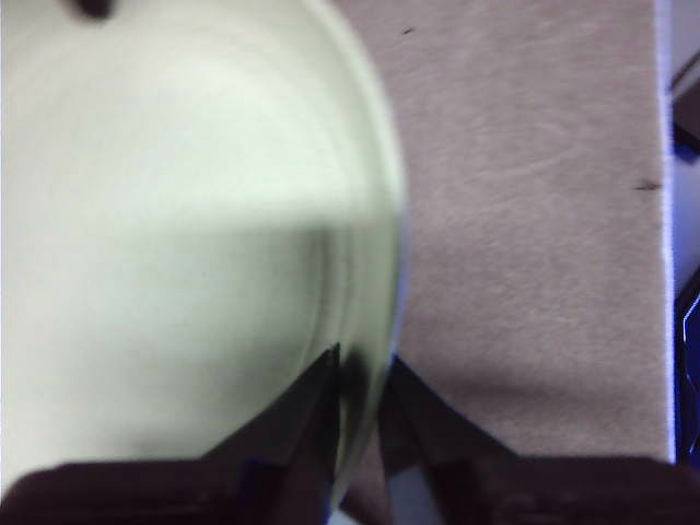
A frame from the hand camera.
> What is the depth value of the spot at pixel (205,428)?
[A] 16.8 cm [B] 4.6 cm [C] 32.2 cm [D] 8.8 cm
A
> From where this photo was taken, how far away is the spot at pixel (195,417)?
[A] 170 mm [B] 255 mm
A
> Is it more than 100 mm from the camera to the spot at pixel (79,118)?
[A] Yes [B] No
A
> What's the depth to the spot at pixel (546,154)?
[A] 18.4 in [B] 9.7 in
B
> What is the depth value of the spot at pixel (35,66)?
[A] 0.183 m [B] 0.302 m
A
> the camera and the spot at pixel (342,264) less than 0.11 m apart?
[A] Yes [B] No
B
